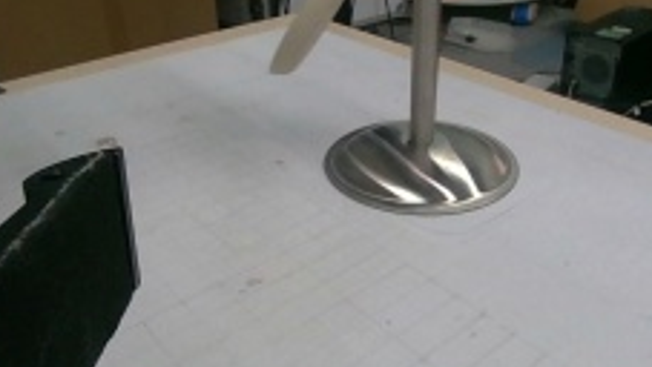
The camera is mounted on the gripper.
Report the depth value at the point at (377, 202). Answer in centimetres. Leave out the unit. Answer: 43.2
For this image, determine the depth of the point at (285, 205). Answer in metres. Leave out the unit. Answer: 0.441
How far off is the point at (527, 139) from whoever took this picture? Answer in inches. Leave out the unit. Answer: 20.3
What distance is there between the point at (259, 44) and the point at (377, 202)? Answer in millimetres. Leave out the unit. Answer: 386
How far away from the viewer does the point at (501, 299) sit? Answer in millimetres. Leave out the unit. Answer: 346
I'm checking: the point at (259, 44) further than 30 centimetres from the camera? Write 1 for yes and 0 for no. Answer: 1
